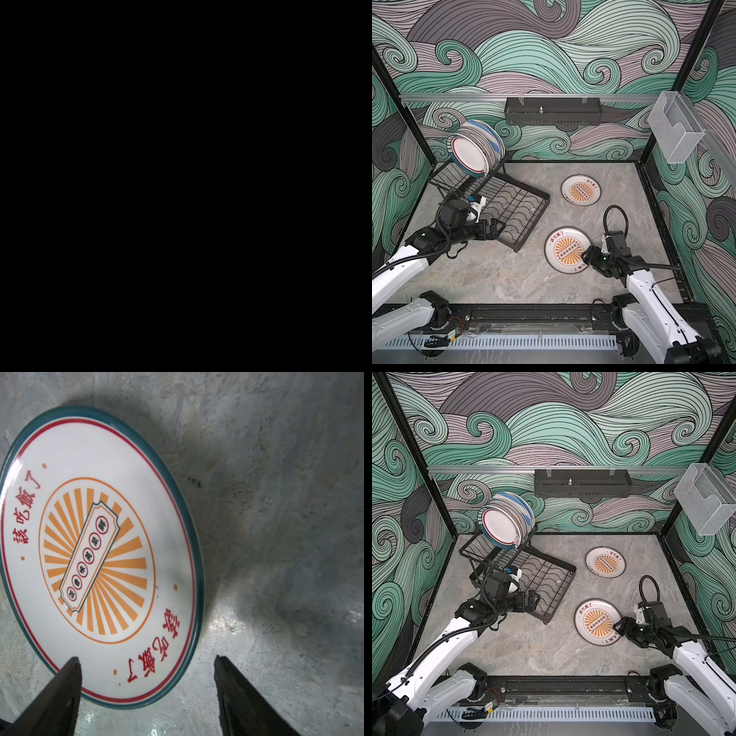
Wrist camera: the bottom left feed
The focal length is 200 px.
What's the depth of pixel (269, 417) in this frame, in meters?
0.102
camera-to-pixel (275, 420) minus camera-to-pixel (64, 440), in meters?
-0.030
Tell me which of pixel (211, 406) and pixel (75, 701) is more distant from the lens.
pixel (211, 406)
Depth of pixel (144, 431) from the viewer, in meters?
0.122
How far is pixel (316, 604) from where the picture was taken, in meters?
0.111
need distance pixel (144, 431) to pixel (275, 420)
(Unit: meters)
0.069
